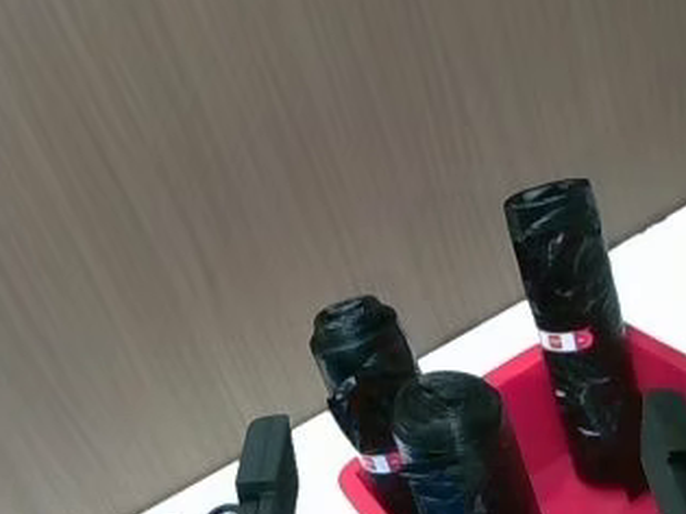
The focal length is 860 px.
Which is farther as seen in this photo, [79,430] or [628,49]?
[628,49]

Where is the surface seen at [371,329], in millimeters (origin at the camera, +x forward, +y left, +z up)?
(377, -13, -31)

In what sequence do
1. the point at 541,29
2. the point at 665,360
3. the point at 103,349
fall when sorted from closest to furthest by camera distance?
1. the point at 665,360
2. the point at 103,349
3. the point at 541,29

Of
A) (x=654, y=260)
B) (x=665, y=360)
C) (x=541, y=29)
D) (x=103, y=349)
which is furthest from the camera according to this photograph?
(x=654, y=260)

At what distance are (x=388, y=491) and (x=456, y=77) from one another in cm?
29.7

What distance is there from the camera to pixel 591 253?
16.41 inches

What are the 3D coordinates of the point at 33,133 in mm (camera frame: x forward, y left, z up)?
(497, 173, 70)

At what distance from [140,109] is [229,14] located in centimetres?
7.8

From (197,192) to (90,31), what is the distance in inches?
4.51

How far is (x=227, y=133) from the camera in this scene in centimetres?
53.7

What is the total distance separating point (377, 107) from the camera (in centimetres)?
57.0

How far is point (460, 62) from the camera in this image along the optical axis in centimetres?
58.1

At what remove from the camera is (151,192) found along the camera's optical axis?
1.742ft

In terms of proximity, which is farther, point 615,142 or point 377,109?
point 615,142

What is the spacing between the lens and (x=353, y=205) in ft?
1.917

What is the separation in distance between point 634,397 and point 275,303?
244 millimetres

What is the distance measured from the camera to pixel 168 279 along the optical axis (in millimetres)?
551

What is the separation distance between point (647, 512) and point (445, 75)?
304 millimetres

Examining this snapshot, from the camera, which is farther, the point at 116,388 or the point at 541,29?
the point at 541,29

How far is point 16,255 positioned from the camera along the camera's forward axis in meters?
0.513

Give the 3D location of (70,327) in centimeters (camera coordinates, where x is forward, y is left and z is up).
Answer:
(53.6, 16.0, -4.0)

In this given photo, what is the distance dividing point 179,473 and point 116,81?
0.258 metres

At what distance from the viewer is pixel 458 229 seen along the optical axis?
2.042 ft
